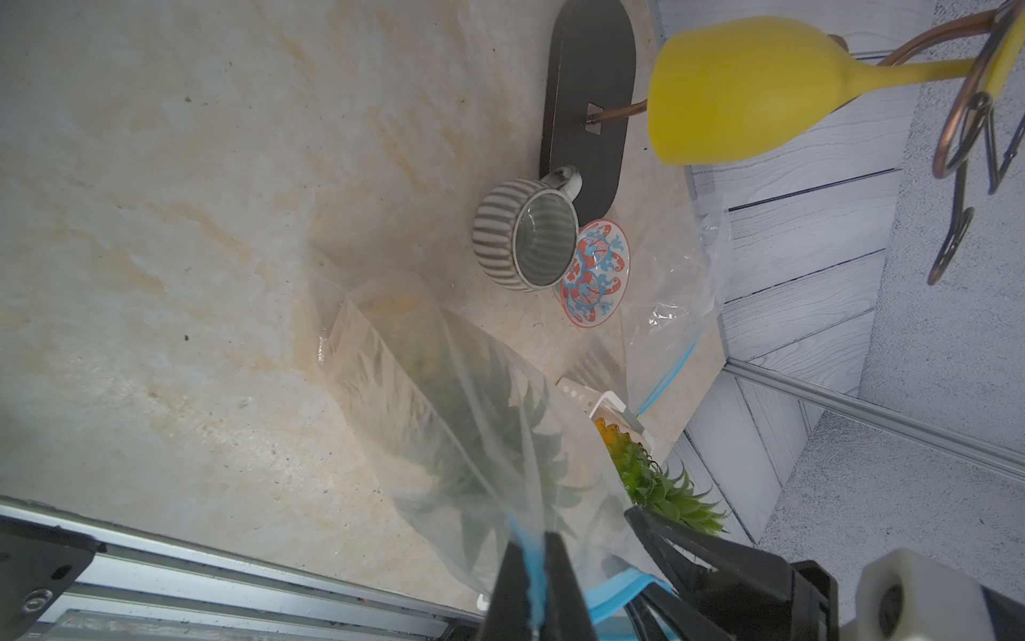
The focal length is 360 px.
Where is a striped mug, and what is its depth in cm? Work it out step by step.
Pixel: (538, 203)
Opposite edges: (474, 222), (577, 231)
Size in the image = √((577 − 474)² + (231 − 222)²) = 103 px
Actual size ≈ 10.5 cm
Distance from the camera = focal length × actual size / size in the image = 360 × 10.5 / 103 = 36.7 cm
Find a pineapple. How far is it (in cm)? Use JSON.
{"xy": [653, 490], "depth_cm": 46.6}
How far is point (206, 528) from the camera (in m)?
0.298
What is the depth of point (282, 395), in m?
0.307
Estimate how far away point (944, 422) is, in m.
0.647
